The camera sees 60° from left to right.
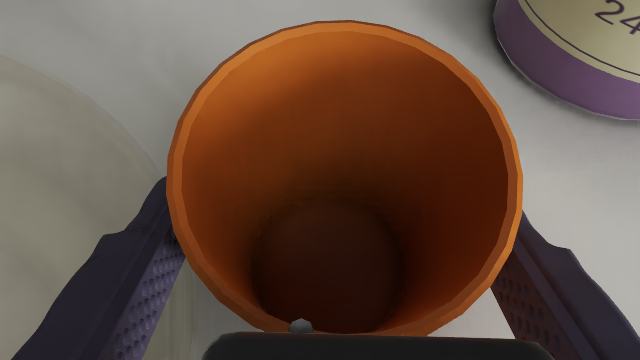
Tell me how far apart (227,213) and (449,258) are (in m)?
0.060

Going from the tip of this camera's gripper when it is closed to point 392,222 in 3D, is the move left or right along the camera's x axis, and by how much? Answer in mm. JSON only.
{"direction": "right", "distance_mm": 22}

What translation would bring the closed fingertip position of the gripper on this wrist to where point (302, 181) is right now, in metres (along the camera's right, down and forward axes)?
(-0.010, -0.007, 0.022)

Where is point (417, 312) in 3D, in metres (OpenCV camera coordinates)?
(0.023, 0.031, 0.130)

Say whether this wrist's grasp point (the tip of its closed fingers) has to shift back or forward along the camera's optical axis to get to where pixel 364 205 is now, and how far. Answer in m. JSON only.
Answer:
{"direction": "forward", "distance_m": 0.036}

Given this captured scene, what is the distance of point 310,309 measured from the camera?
19.2cm

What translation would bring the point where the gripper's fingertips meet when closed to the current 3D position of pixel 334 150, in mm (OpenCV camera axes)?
(1, -17, 6)

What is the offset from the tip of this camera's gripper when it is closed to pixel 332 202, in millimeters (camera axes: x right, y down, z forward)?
(1, 1, 38)

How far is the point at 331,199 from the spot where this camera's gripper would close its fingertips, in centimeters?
3.8

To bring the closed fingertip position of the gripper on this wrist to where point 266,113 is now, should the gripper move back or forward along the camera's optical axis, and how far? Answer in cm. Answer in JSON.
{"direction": "back", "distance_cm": 2.5}

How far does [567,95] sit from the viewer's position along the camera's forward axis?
219mm

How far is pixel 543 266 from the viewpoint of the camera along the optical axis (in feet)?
0.401

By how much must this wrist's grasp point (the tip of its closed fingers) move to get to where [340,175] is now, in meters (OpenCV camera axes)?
(0.003, -0.009, 0.021)

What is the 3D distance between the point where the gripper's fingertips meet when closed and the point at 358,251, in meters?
0.038

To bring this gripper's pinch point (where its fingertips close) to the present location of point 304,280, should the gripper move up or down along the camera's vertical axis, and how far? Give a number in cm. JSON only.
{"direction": "down", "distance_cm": 2.8}

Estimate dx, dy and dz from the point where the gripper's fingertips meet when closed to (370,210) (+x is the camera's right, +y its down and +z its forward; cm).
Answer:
(1.5, 0.4, 3.6)

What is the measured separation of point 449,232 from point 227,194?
0.060 m

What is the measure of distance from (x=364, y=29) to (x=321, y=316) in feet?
0.346

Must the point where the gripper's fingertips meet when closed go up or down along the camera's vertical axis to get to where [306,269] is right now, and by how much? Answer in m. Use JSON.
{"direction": "down", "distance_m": 0.024}

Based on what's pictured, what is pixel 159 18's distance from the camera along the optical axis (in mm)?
239
